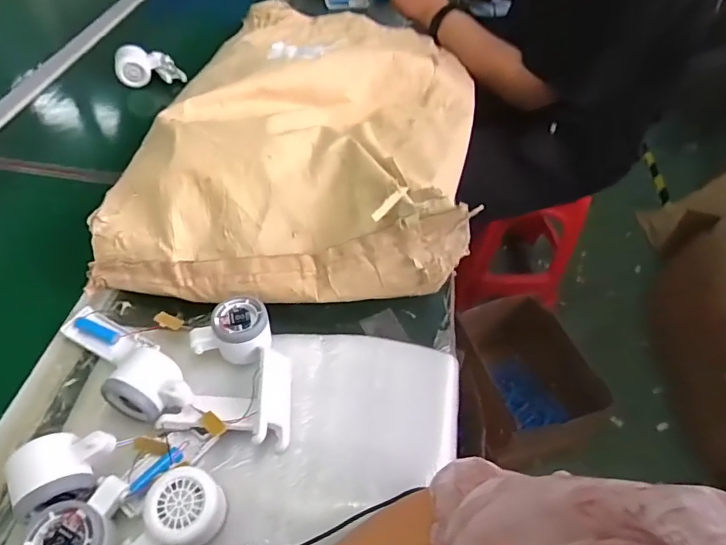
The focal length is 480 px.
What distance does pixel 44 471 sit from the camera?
385 millimetres

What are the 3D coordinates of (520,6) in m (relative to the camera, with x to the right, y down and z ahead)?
(0.352, -0.594, 1.082)

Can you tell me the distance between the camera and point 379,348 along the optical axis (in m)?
0.54

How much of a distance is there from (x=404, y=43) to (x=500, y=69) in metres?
0.21

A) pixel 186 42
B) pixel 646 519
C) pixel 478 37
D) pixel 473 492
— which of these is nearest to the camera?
pixel 646 519

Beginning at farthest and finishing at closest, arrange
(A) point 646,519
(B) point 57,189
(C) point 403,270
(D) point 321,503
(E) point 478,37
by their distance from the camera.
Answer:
1. (E) point 478,37
2. (B) point 57,189
3. (C) point 403,270
4. (D) point 321,503
5. (A) point 646,519

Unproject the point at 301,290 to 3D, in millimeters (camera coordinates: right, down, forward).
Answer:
(-69, 21, 532)

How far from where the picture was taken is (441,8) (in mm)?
978

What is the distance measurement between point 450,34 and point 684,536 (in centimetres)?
106.8

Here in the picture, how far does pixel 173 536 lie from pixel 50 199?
0.60m

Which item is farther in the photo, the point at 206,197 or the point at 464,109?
the point at 464,109

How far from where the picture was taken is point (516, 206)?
3.977ft

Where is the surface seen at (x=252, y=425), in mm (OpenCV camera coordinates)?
(-103, 143, 439)

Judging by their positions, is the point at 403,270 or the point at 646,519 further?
the point at 403,270

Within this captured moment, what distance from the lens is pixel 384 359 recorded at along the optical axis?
20.66 inches

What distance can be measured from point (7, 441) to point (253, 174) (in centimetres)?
36.8

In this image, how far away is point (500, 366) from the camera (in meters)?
1.31

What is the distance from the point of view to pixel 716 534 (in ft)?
0.60

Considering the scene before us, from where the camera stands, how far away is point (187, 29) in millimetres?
1243

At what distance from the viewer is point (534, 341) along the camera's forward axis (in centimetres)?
125.4

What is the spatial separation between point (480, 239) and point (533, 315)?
0.854 feet

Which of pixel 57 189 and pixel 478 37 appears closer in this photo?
pixel 57 189

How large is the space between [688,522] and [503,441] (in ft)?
2.90
